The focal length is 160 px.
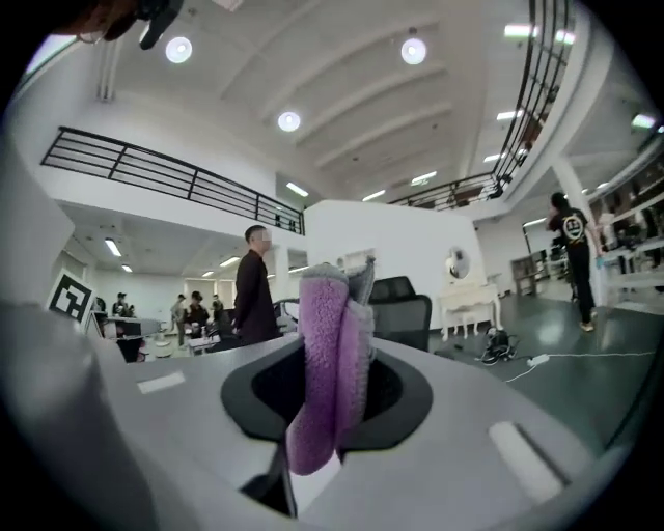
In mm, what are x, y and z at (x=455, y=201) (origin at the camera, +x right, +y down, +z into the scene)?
(3861, -1744, 3876)

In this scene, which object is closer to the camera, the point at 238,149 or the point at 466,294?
the point at 466,294

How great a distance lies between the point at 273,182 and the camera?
14.246 feet

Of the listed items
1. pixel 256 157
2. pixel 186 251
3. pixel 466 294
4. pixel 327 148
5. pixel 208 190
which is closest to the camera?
pixel 466 294

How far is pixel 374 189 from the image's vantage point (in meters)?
7.083

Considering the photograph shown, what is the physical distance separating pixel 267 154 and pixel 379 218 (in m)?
3.854

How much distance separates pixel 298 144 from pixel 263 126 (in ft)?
4.725

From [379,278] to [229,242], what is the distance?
3.542 metres

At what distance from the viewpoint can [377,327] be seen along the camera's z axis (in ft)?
3.352

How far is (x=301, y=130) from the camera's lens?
4.418m

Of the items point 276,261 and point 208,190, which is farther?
point 276,261

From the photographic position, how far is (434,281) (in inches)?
102.72

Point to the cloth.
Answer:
(327, 362)

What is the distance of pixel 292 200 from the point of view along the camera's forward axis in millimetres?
6183

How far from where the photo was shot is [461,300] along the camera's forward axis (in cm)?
210.7

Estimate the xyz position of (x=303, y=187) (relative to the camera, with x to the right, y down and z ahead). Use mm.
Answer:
(-999, -2754, 5689)

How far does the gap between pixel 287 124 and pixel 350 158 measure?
3.106m

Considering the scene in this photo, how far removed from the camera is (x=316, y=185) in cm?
595.9
